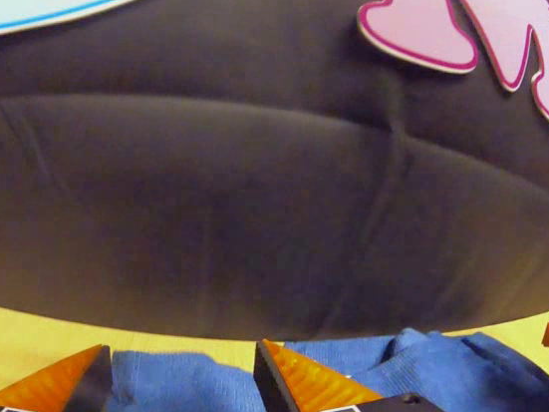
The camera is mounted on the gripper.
depth of the spot at (x=16, y=44)
Report lengths in inches. Use a full sentence.
Answer:
In camera coordinates, the spot at (x=16, y=44) has a depth of 6.3 in.
The spot at (x=198, y=40) or the spot at (x=335, y=150): which one is nearer the camera? Use a full sentence.
Answer:
The nearer to the camera, of the spot at (x=198, y=40) and the spot at (x=335, y=150), is the spot at (x=198, y=40).
Which is closer to where the photo was taken from, the spot at (x=389, y=310) or the spot at (x=63, y=62)? Use a full sentence.
Answer:
Of the spot at (x=389, y=310) and the spot at (x=63, y=62), the shallower in depth is the spot at (x=63, y=62).
What's the z-distance of the spot at (x=165, y=88) from the camera? Report lengths in inches. Use a full sentence.
Answer:
In this image, the depth of the spot at (x=165, y=88) is roughly 8.1 in.
Could you tell me how far apart the spot at (x=335, y=150) and the spot at (x=165, y=88) really are? Report lengths in inches. Use a full sentence.
Answer:
In the real scene, the spot at (x=335, y=150) and the spot at (x=165, y=88) are separated by 5.4 in, point to point.
What depth does the camera see the spot at (x=145, y=75) at? Report lengths in inches. Use a full sentence.
Answer:
Relative to the camera, the spot at (x=145, y=75) sits at a depth of 7.8 in.
